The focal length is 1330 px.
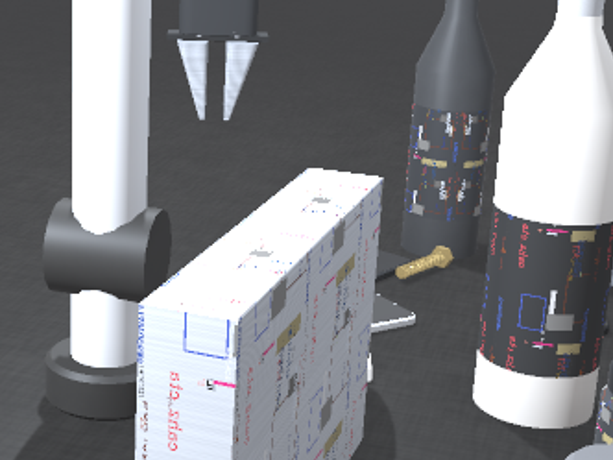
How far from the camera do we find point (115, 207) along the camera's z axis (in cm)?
92.0

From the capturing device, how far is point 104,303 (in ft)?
3.089

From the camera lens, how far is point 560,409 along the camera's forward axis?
3.261 feet

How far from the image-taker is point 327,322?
0.807 m

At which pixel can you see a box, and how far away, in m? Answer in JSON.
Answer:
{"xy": [248, 407], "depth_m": 0.673}

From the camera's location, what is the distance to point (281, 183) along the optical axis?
5.189 ft

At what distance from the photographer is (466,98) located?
1.304 metres

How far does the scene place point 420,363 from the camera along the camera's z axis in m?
1.096

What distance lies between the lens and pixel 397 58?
241.5 centimetres
